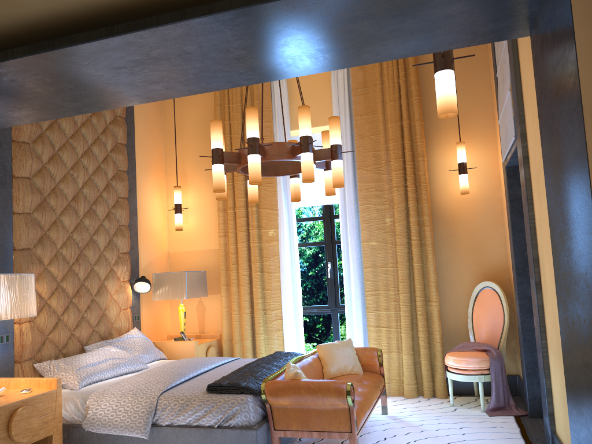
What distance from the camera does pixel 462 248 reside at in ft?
17.6

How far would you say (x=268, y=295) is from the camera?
19.0 feet

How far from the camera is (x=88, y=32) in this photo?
5.54 ft

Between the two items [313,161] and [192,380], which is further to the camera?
[192,380]

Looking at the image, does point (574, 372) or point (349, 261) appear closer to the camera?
point (574, 372)

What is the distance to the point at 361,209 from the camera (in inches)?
218

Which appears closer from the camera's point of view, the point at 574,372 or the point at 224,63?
the point at 574,372

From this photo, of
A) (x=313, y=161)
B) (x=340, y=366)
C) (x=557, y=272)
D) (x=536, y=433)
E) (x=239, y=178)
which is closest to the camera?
(x=557, y=272)

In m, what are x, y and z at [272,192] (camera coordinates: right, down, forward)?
(-0.27, -0.46, 5.84)

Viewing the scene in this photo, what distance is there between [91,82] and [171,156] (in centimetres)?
449

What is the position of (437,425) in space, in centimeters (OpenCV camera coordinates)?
(117, 159, 423)

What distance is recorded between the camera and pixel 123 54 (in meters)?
1.79

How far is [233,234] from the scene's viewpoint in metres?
5.89

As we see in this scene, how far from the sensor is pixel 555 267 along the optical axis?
1.72 m

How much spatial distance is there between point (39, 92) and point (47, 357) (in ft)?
9.39

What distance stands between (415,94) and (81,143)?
338 centimetres

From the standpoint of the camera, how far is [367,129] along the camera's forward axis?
18.3ft

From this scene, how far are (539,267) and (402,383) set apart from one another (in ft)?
7.73

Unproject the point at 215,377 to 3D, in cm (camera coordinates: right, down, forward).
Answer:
(-62, 112, 397)

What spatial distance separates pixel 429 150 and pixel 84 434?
4186 mm

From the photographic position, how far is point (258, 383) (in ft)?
11.8

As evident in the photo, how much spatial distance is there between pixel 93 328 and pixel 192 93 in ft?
11.1

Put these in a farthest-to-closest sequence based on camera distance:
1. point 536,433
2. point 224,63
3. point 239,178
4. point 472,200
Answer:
point 239,178 > point 472,200 > point 536,433 > point 224,63
